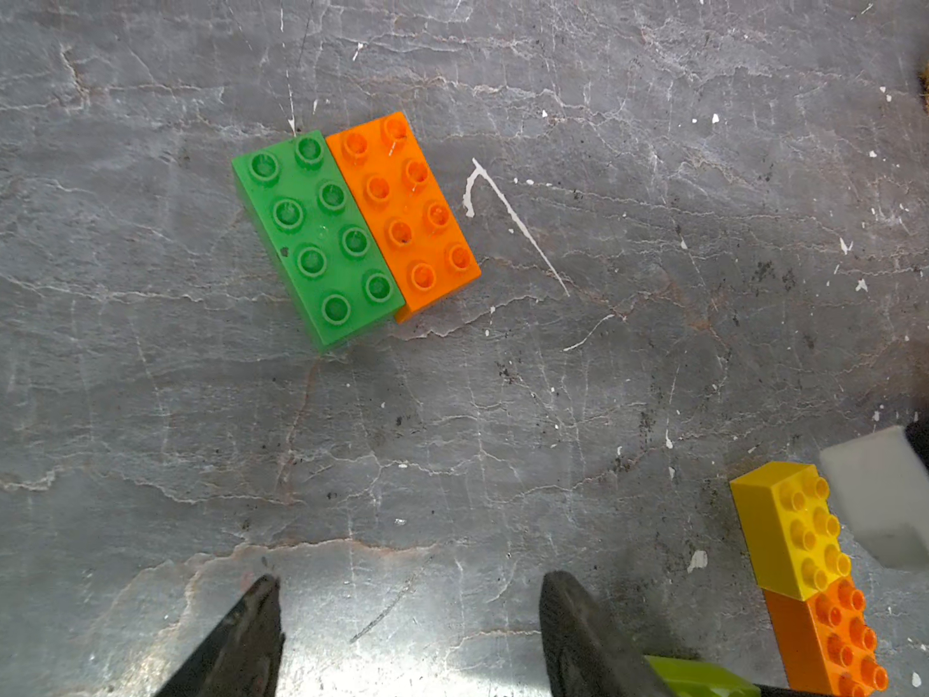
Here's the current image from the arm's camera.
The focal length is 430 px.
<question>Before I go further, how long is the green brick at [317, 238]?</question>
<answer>0.064 meters.</answer>
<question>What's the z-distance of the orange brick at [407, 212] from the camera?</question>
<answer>0.152 meters.</answer>
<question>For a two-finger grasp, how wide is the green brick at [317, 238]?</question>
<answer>0.033 meters.</answer>
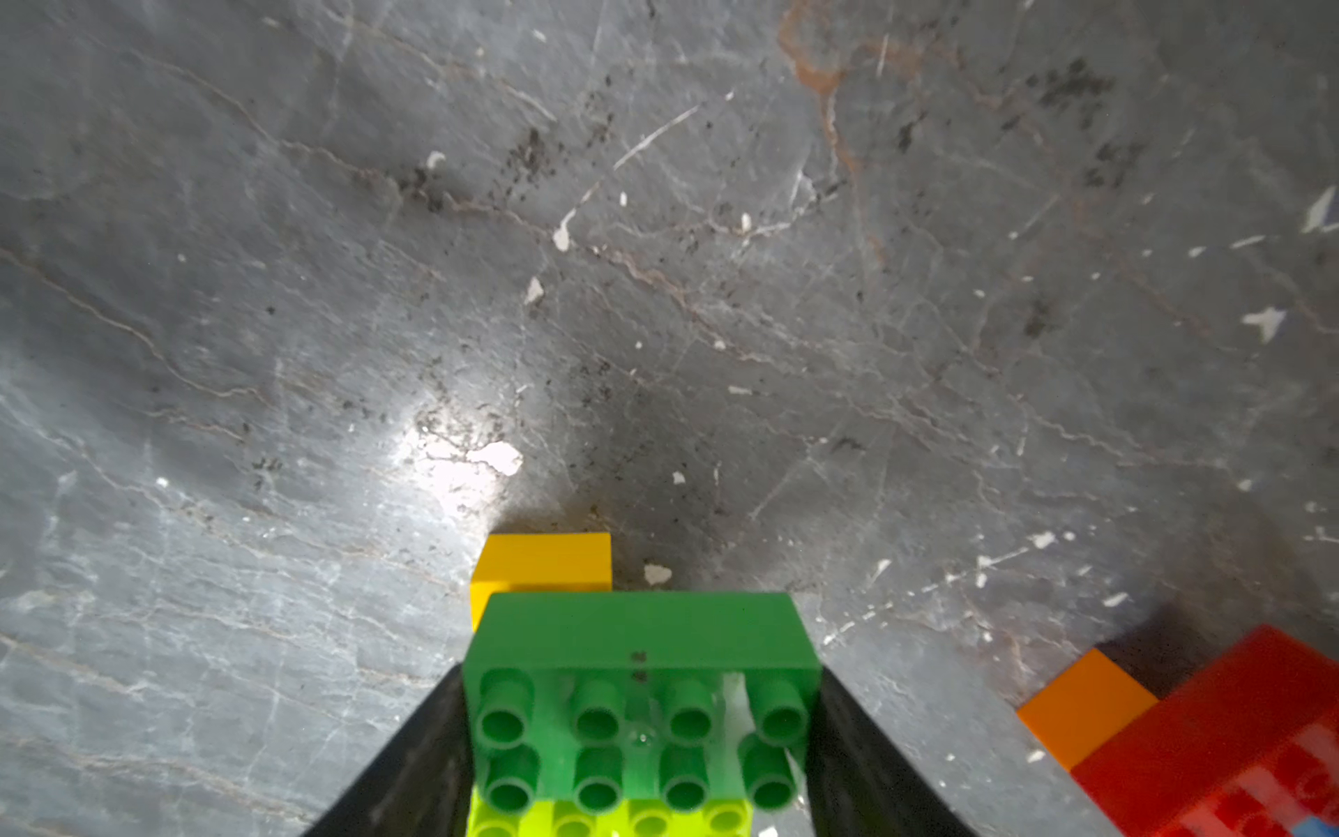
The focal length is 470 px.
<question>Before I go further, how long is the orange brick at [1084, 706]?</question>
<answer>0.032 meters.</answer>
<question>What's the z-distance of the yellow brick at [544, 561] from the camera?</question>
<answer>0.115 meters.</answer>
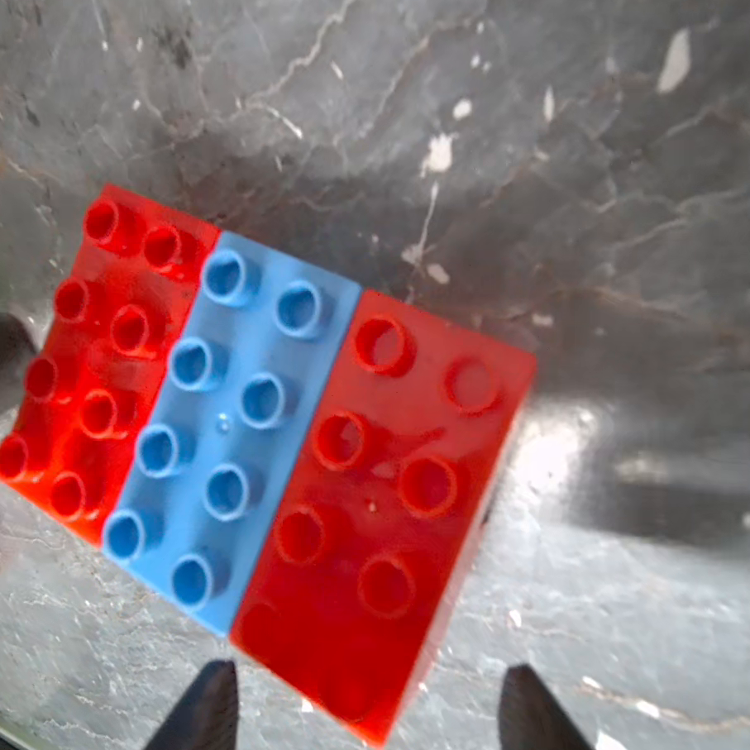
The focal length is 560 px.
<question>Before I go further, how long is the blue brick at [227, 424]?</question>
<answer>0.061 meters.</answer>
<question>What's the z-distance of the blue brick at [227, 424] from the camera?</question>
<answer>0.099 meters.</answer>
